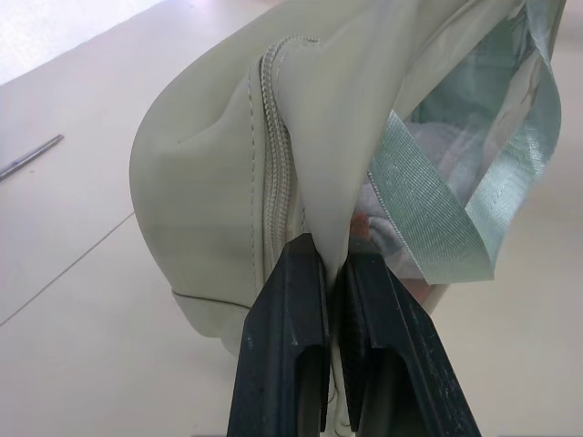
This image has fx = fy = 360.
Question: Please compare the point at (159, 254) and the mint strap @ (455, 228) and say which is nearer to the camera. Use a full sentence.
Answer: Between the point at (159, 254) and the mint strap @ (455, 228), the one more in the foreground is the mint strap @ (455, 228).

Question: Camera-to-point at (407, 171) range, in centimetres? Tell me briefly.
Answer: Measured from the camera, the point at (407, 171) is 9.8cm away.

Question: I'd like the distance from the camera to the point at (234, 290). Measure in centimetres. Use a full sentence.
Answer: Looking through the camera, the point at (234, 290) is about 13.0cm away.

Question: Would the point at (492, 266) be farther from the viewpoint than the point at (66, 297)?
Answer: no

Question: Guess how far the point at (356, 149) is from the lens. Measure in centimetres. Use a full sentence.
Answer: As far as I can tell, the point at (356, 149) is 7.8cm from the camera.

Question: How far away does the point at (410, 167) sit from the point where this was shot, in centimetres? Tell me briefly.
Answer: The scene depth at the point at (410, 167) is 9.8cm.

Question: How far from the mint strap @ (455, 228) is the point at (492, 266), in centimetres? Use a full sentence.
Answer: The distance from the point at (492, 266) to the mint strap @ (455, 228) is 2.1cm.

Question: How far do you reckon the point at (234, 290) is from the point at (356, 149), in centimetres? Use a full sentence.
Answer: Going straight from the point at (234, 290) to the point at (356, 149) covers 7.4cm.

